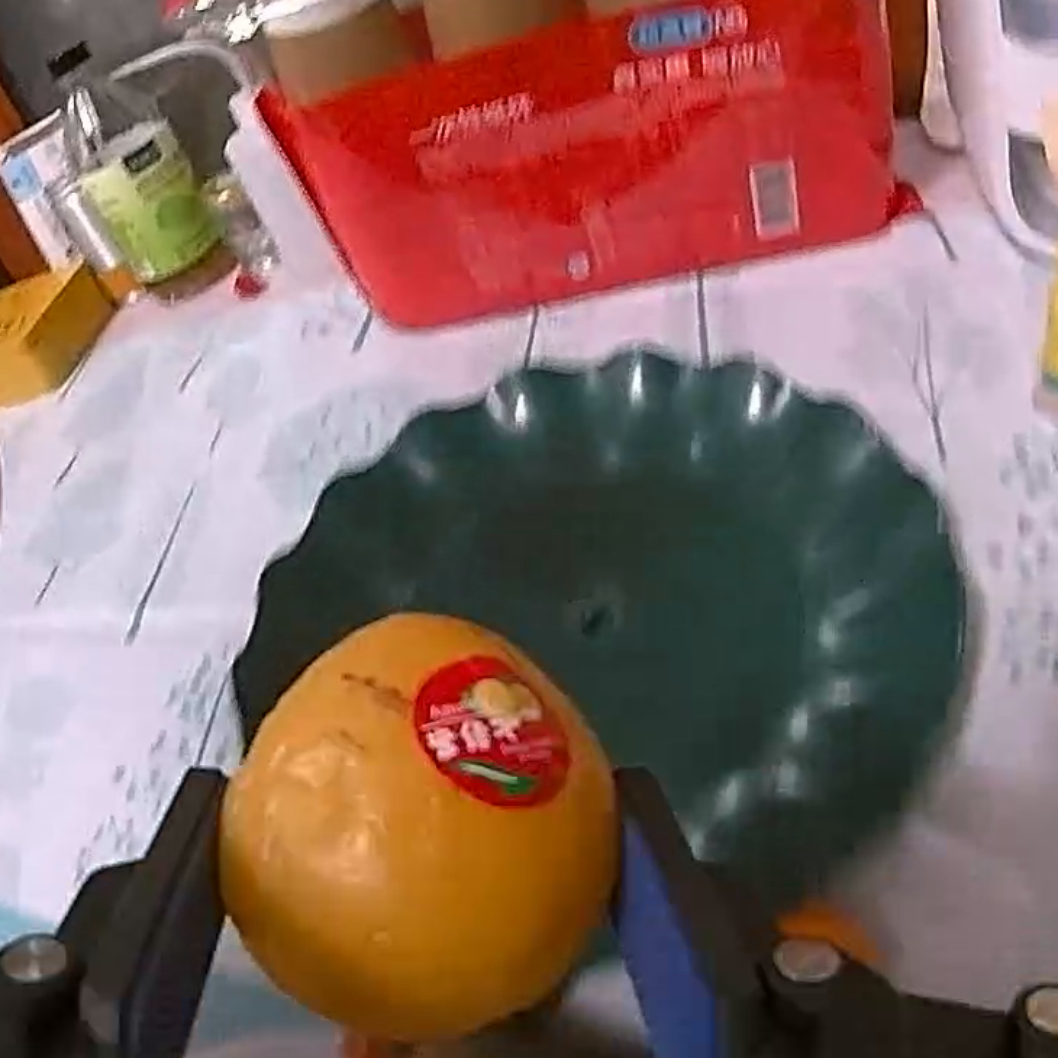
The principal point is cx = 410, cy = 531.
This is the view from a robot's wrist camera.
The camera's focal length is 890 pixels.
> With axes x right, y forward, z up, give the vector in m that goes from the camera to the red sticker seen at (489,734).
(0.008, 0.102, -0.021)
